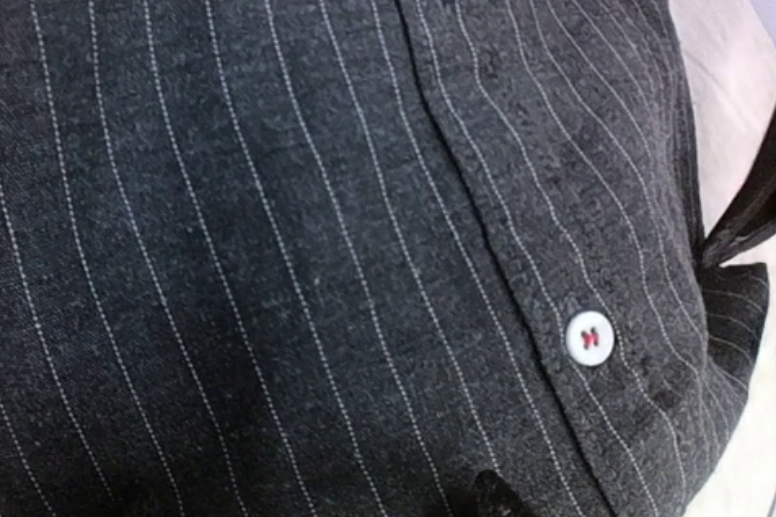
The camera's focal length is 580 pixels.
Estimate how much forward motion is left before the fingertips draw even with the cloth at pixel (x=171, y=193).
1.6 inches

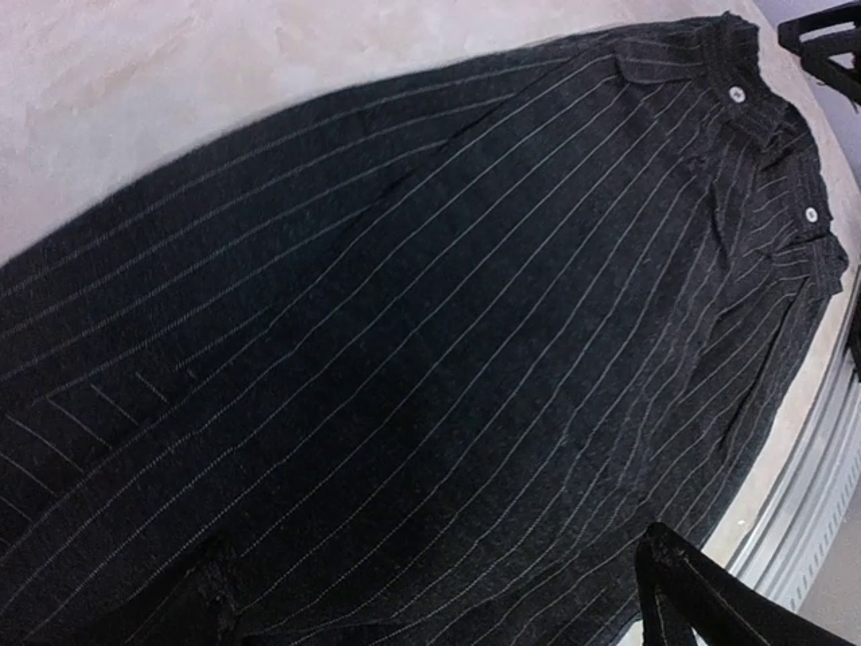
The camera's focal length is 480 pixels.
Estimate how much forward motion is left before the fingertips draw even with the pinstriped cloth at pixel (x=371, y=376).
2.4 inches

